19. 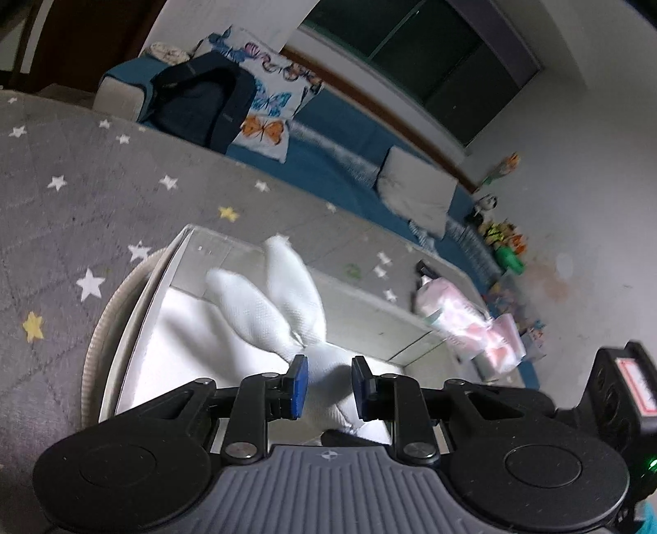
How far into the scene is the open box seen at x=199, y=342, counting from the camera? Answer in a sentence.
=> That's 8.4 inches.
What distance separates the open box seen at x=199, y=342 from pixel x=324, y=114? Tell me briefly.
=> approx 66.5 inches
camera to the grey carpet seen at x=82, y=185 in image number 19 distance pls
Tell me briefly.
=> Roughly 8.6 inches.
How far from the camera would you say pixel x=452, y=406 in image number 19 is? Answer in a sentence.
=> I'd say 3.3 inches.
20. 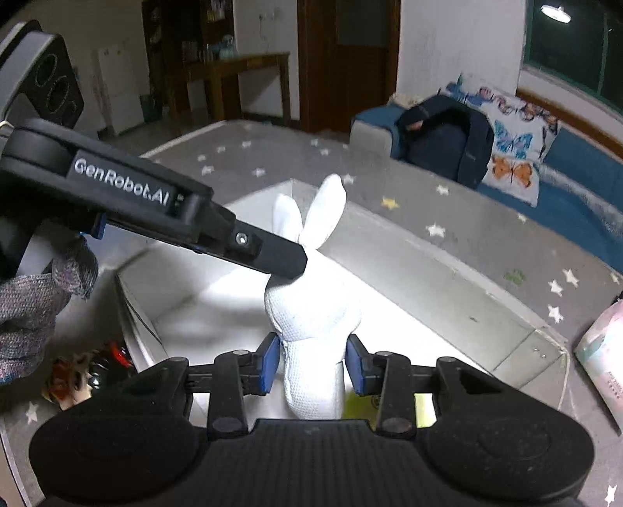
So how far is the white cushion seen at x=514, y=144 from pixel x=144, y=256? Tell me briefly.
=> Close to 59.2 inches.
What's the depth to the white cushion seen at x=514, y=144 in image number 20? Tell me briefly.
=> Around 40.8 inches.
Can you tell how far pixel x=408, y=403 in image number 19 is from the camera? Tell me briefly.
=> Close to 3.2 inches.
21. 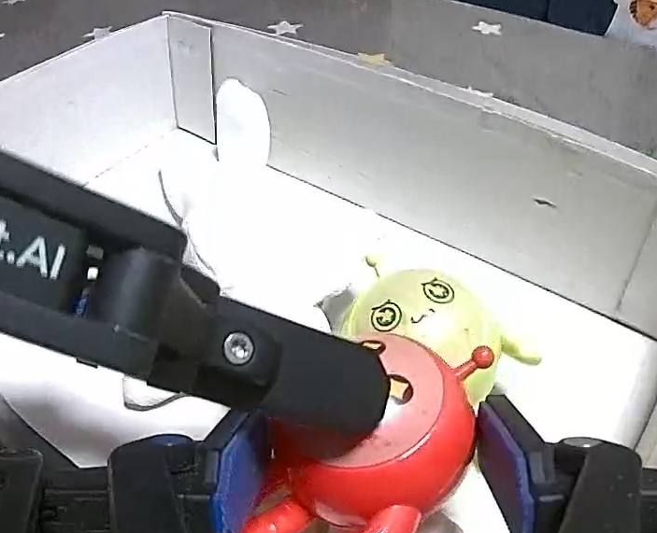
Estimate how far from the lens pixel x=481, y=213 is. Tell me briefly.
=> Approximately 10.5 inches.
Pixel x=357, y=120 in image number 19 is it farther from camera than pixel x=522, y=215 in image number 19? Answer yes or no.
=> No
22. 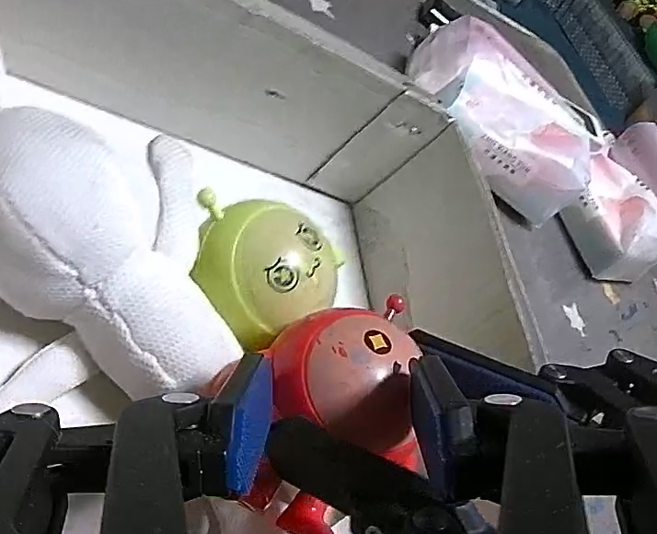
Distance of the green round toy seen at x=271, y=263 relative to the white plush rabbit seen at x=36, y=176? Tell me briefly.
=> ~2.8 inches
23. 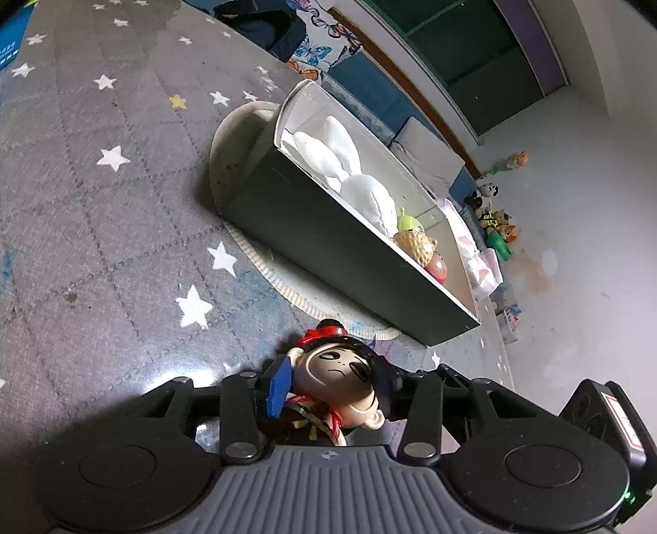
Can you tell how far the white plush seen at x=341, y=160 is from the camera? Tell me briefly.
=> Around 12.1 inches.
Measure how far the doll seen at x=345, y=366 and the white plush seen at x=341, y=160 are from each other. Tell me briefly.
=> Around 9.4 inches, point to point.
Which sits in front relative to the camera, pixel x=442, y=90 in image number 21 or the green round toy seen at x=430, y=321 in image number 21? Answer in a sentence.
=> The green round toy seen at x=430, y=321 in image number 21 is in front.
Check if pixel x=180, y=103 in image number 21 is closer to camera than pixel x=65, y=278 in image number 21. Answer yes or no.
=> No
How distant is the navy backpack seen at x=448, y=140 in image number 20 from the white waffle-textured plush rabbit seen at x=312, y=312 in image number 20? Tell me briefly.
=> 45.8 inches or so.
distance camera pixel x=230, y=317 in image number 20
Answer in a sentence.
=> I'd say 9.3 inches.
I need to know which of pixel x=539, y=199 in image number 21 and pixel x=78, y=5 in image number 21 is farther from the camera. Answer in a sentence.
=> That's pixel x=78, y=5 in image number 21.
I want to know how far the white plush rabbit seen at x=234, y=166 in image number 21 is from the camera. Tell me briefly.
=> 10.2 inches from the camera.
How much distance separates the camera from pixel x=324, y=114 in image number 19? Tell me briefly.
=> Maybe 60.9 inches.
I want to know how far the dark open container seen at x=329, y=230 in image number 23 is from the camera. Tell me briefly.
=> Approximately 8.1 inches.
